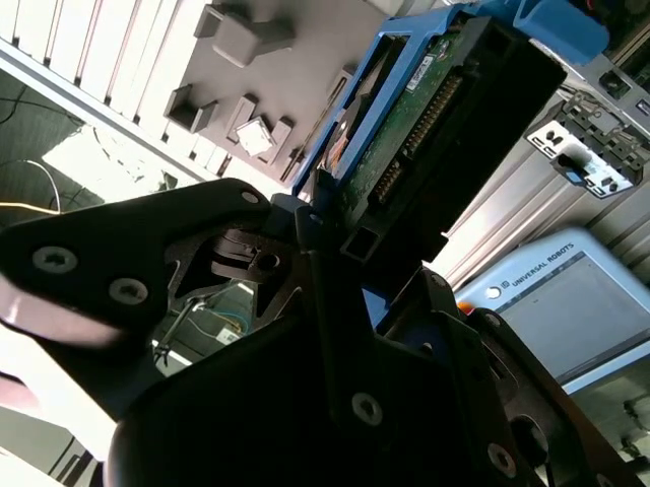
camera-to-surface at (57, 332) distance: 0.07 meters.
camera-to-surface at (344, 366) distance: 0.07 meters.
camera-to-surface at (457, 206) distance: 0.12 meters.
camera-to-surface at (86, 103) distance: 0.49 meters.
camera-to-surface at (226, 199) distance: 0.11 meters.
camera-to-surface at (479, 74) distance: 0.10 meters.
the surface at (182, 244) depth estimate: 0.09 meters.
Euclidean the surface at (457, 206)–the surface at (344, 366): 0.06 meters.
